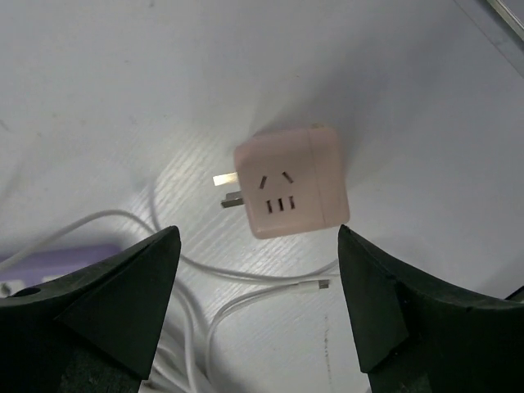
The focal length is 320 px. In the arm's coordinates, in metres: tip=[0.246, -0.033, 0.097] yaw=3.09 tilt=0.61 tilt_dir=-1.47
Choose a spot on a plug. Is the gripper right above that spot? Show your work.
Plug: at (288, 175)
Spot straight below the gripper: (265, 211)
Error right in the image ≈ 0.012 m
Error up in the image ≈ 0.021 m
Image right, in the arm's axes = (cos(yaw), sin(yaw)) = (cos(3.09), sin(3.09)) = (-0.999, 0.052)
Image up, in the arm's axes = (-sin(yaw), cos(yaw)) = (-0.052, -0.999)
Move = error right × image right + error up × image up = 0.012 × (-0.999, 0.052) + 0.021 × (-0.052, -0.999) = (-0.013, -0.020) m
Target = tip + move = (0.246, -0.033) + (-0.013, -0.020) = (0.233, -0.053) m
Distance to move = √((-0.013)² + (-0.020)²) = 0.024 m
Lined up (within 0.02 m)? 0.024 ≥ 0.02, so no
